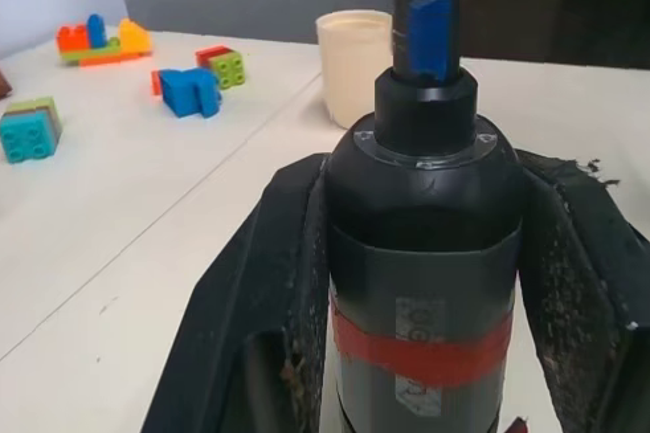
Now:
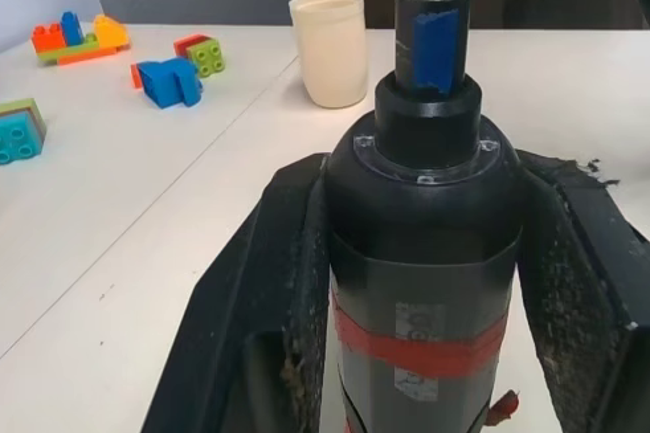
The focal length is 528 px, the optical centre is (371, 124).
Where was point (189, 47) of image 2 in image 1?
[212, 57]
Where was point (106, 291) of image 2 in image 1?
[107, 304]
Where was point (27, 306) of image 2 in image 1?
[25, 313]
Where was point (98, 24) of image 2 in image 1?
[123, 29]
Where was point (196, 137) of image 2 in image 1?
[212, 149]
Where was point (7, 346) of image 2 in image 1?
[0, 354]
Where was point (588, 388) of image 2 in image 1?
on the gripper
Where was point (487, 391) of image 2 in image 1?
on the gripper
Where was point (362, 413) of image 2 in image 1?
on the gripper
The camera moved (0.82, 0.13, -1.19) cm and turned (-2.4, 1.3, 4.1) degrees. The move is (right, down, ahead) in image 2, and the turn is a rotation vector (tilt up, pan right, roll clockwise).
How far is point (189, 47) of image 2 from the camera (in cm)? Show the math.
Same point in image 1: (212, 57)
Lens distortion: small
With the camera's turn undone = (212, 57) rotated by (2.4, -1.3, -4.1) degrees = (193, 46)
Shift in x = 193 − 189 = 4 px, too small to triangulate
Estimated depth ≈ 60.0 cm
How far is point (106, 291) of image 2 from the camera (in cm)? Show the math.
Same point in image 1: (107, 304)
Lens distortion: small
With the camera's turn undone = (107, 304) rotated by (2.4, -1.3, -4.1) degrees = (109, 300)
Shift in y = 300 − 291 = 9 px, too small to triangulate
Estimated depth ≈ 32.9 cm
